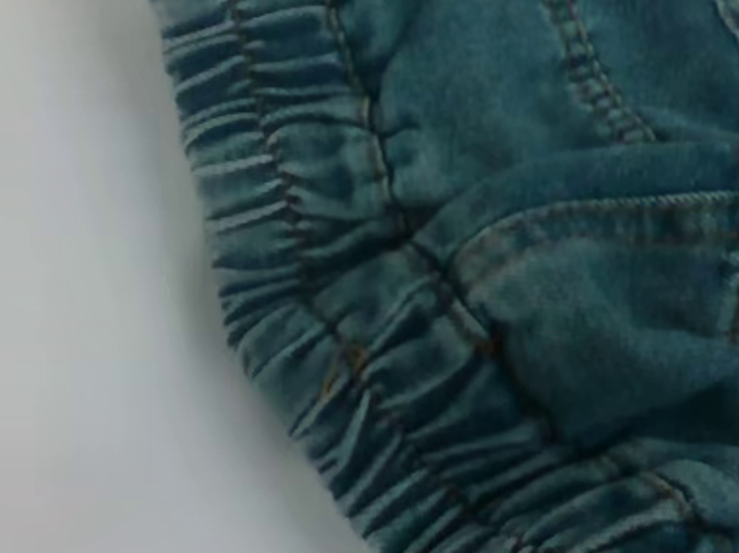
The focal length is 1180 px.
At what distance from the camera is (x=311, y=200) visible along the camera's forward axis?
10.62 inches

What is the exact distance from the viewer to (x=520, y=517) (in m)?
0.240

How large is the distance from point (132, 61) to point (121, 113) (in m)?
0.015

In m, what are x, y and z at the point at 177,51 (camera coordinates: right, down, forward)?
(-0.045, -0.053, 0.277)

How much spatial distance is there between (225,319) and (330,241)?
0.095 ft

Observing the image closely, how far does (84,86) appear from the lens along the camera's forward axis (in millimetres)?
289

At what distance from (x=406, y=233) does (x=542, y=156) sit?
3.7cm

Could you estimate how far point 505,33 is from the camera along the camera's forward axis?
286mm

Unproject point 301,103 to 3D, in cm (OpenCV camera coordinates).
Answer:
(-1.6, -4.1, 27.8)

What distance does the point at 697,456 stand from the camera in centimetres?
24.2

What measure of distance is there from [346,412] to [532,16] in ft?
0.362

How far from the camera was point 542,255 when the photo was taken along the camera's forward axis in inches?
10.14

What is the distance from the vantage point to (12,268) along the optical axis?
0.272 metres

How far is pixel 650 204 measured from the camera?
0.263 metres

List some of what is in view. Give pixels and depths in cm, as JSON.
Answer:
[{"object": "shorts", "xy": [313, 325], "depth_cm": 25.9}]
